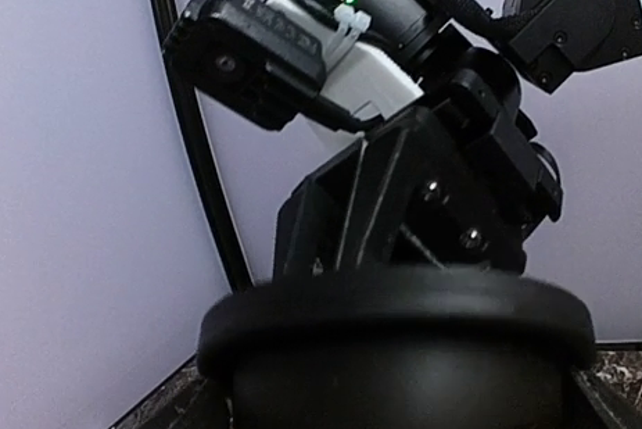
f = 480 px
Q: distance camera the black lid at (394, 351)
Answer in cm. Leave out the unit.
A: 7.4
